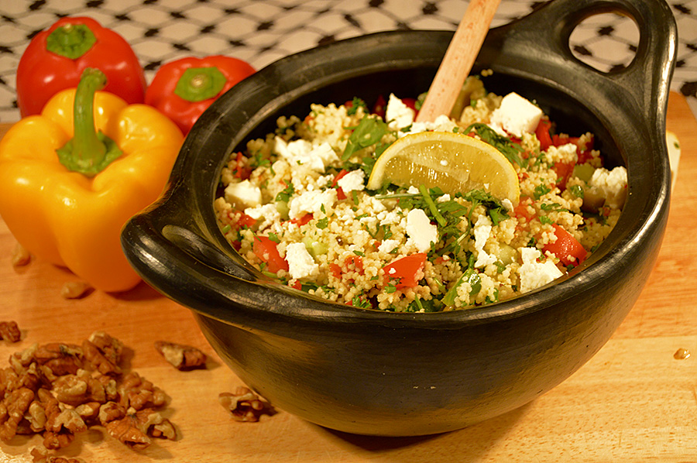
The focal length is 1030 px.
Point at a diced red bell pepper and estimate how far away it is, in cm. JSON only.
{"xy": [406, 270], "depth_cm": 41.6}
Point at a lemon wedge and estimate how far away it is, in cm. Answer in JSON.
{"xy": [446, 166], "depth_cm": 45.5}
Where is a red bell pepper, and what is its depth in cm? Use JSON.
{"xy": [73, 59], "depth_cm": 65.3}
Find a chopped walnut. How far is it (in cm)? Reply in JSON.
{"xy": [245, 405], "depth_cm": 46.8}
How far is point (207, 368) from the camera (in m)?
0.49
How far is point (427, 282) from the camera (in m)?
0.42
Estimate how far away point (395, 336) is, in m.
0.37
